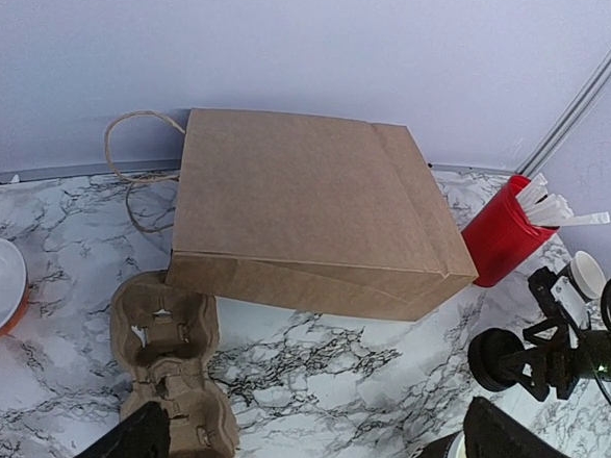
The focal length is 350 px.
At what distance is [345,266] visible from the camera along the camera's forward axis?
0.927 feet

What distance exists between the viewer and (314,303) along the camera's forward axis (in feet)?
1.183

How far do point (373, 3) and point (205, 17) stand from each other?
21.1cm

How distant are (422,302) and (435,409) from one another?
135 mm

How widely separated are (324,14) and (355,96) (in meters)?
0.148

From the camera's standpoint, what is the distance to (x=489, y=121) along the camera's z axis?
24.85 inches

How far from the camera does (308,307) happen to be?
1.205 ft

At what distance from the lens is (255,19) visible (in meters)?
0.370

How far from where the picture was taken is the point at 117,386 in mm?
292

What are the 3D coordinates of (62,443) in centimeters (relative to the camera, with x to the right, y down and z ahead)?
(-23.5, 20.3, 23.8)

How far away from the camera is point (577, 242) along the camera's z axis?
2.267 ft

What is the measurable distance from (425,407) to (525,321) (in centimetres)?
26.0

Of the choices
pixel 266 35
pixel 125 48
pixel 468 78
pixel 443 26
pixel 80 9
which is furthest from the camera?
pixel 468 78

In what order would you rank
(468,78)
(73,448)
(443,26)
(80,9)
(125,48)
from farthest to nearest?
(468,78), (443,26), (125,48), (80,9), (73,448)

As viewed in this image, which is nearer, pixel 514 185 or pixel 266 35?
pixel 266 35

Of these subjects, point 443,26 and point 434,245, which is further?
point 443,26

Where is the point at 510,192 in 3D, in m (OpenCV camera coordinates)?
(0.278, -0.052, 0.421)

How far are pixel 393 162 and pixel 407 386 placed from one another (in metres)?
0.272

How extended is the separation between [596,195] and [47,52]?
1.058m

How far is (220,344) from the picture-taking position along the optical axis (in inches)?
13.86

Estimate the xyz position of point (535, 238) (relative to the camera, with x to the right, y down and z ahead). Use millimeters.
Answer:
(310, 11, 405)

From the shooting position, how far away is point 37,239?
356mm

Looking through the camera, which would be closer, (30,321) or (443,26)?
(30,321)
